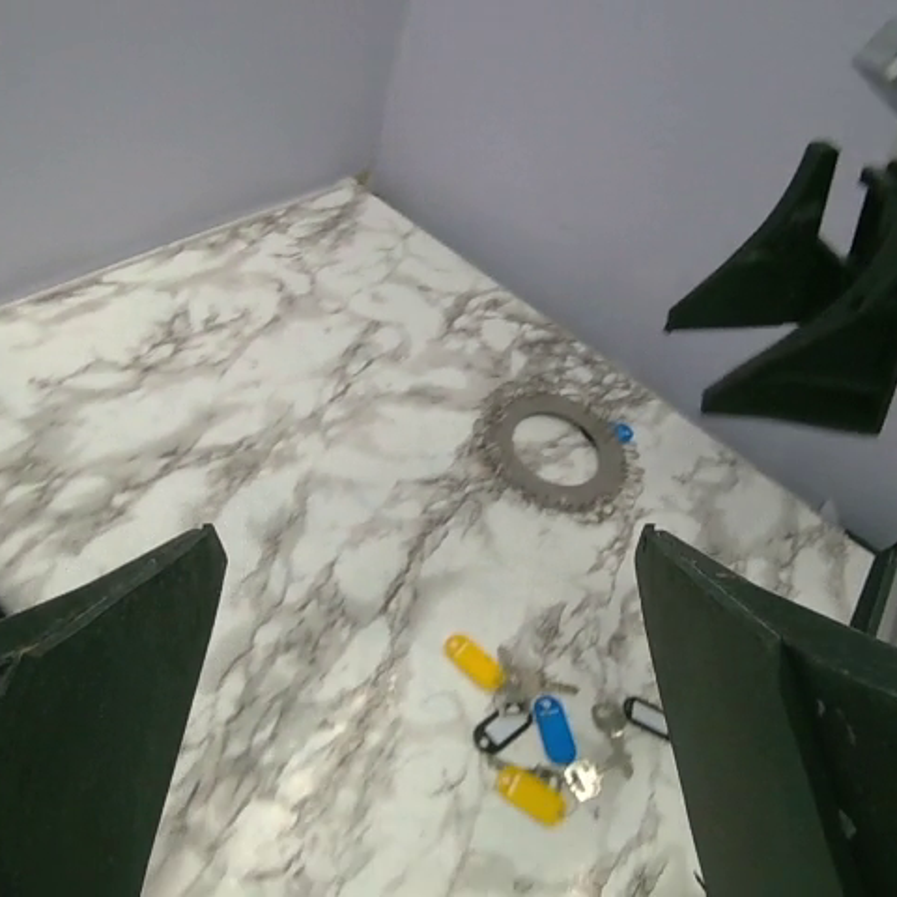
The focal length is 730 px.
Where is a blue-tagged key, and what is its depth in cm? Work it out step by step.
Location: (548, 709)
Opposite edges: (543, 695), (565, 762)
Size in the image = sqrt((565 - 543)^2 + (762 - 695)^2) = 71 px
True size ≈ 4.6 cm
Distance = focal length * true size / size in the image = 730 * 4.6 / 71 = 47.3 cm
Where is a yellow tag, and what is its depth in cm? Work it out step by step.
Location: (481, 668)
Opposite edges: (450, 636), (501, 686)
Size in the image = sqrt((501 - 450)^2 + (686 - 636)^2) = 71 px
True size ≈ 4.9 cm
Distance = focal length * true size / size in the image = 730 * 4.9 / 71 = 50.4 cm
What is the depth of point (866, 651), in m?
0.088
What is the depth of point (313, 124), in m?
0.778
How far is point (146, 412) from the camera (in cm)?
57.4
